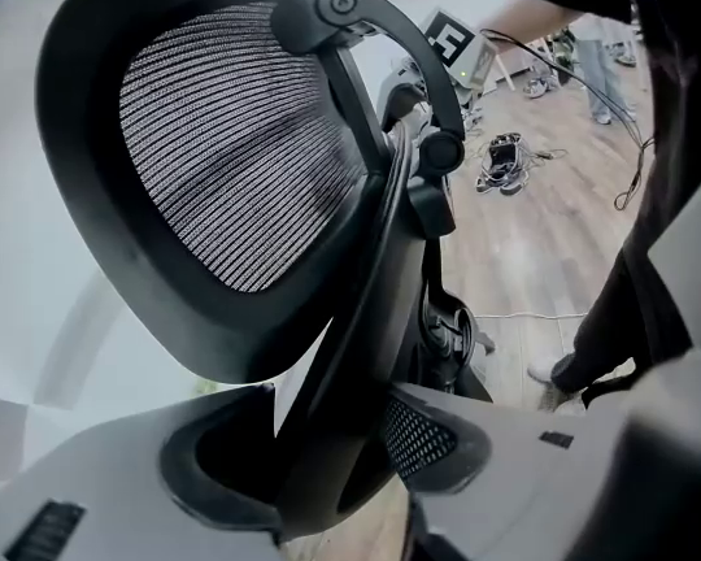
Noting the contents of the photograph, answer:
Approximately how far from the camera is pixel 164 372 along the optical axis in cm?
64.9

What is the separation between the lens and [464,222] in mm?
1430

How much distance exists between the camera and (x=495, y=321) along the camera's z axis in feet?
3.070

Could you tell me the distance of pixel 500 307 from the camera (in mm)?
943

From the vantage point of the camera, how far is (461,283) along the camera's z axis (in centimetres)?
118.2

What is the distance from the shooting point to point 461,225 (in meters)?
1.435

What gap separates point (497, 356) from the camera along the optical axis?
0.841 metres

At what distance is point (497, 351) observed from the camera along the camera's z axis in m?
0.854

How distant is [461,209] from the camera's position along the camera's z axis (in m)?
1.517
